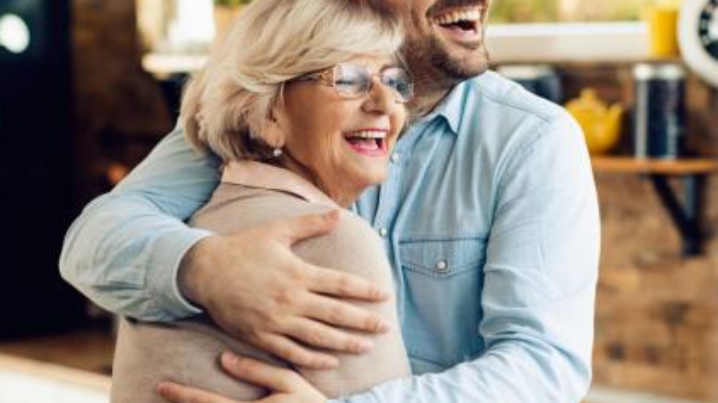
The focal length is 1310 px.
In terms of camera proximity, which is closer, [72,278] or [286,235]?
[286,235]

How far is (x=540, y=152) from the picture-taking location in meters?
1.51

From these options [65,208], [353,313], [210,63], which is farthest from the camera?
[65,208]

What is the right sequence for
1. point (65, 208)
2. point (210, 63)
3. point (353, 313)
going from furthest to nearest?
point (65, 208) → point (210, 63) → point (353, 313)

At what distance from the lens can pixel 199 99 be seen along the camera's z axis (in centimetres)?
157

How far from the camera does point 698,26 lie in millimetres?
2725

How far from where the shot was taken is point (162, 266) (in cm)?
138

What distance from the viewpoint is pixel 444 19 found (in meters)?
1.59

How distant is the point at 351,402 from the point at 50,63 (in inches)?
117

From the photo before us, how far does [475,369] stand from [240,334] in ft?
0.80

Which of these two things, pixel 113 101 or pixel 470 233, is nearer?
pixel 470 233

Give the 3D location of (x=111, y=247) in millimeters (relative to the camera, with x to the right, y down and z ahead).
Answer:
(-279, 52, 1492)

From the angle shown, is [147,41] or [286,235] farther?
[147,41]

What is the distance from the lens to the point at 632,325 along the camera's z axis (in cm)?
315

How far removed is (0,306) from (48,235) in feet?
0.93

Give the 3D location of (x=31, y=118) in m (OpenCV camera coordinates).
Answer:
(-0.99, -0.25, 4.00)

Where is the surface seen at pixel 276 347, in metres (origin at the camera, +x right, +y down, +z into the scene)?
(-0.08, 0.15, 1.31)

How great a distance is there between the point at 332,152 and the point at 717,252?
1773 millimetres

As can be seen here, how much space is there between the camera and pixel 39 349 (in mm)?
3725

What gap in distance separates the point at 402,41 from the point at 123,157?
2.83 m

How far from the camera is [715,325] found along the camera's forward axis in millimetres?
3094

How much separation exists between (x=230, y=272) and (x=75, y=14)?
323 cm

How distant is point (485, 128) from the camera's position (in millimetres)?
1582
